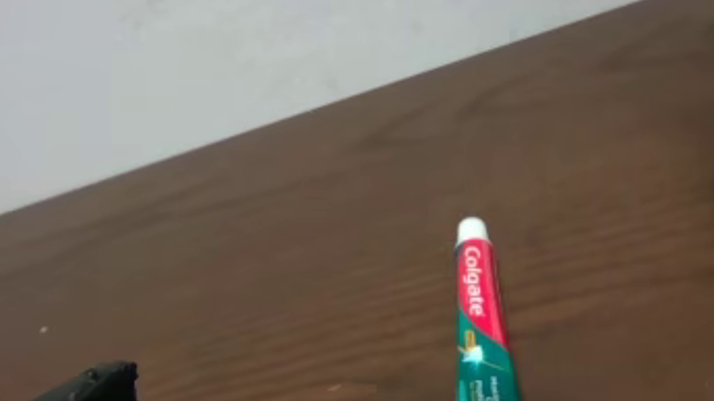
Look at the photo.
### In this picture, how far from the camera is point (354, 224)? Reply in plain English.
0.457 m, roughly.

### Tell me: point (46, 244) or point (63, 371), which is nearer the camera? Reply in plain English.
That would be point (63, 371).

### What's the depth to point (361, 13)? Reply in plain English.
The depth is 0.586 m.

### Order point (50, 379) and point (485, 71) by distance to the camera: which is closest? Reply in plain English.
That would be point (50, 379).

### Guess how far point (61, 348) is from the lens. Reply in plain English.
Approximately 0.465 m.

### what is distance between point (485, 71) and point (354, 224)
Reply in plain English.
They're about 0.204 m apart.

